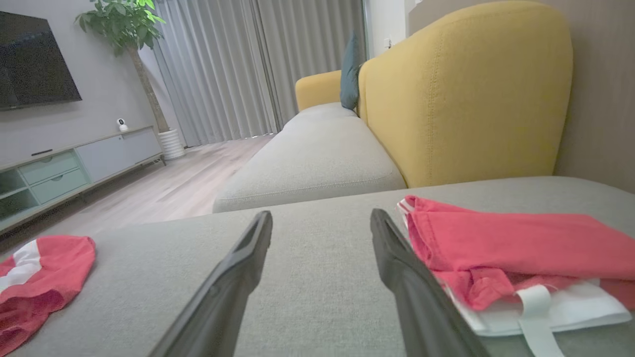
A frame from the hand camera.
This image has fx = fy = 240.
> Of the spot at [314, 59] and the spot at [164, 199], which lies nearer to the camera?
The spot at [164, 199].
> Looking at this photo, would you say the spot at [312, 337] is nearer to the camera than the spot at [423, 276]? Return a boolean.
False
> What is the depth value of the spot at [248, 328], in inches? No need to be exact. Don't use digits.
Nine inches.
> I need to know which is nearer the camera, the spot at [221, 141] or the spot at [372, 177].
The spot at [372, 177].
